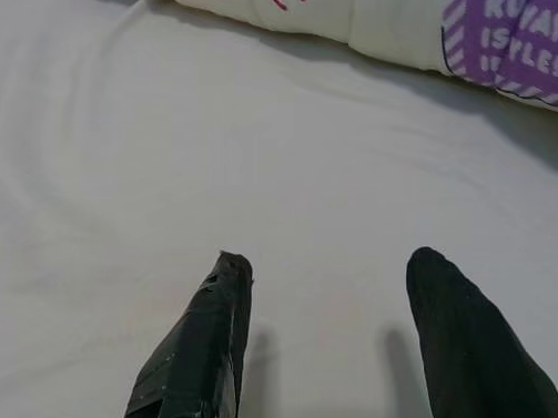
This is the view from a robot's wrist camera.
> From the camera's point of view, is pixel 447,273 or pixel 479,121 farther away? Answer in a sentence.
It would be pixel 479,121.
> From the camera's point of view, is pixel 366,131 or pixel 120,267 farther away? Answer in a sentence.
It would be pixel 366,131.
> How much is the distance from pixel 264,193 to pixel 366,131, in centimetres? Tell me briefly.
Around 6.7 cm, point to point.
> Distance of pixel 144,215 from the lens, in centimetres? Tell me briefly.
Depth: 22.6 cm.
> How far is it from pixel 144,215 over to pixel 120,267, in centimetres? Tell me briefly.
Around 3.1 cm, point to point.
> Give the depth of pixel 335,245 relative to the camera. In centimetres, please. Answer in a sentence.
I'd estimate 19.9 cm.
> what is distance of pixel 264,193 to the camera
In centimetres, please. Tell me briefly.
About 22.5 cm.
